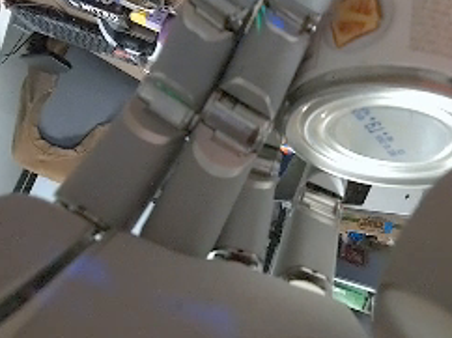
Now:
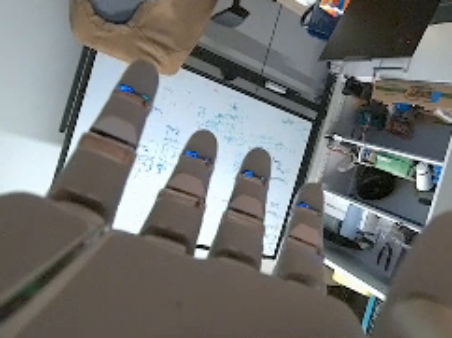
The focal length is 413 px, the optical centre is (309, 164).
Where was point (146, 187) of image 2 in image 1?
hidden
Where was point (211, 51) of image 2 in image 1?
hidden
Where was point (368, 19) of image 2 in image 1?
hidden
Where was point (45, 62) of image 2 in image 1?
out of view
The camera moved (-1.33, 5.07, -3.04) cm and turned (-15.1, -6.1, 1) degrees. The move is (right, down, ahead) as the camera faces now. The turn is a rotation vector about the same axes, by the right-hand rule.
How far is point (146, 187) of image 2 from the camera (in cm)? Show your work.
Same point in image 1: hidden, so can't triangulate
Estimated depth ≈ 187.9 cm
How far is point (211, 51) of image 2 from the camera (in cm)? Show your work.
Same point in image 1: hidden, so can't triangulate
Estimated depth ≈ 207.9 cm
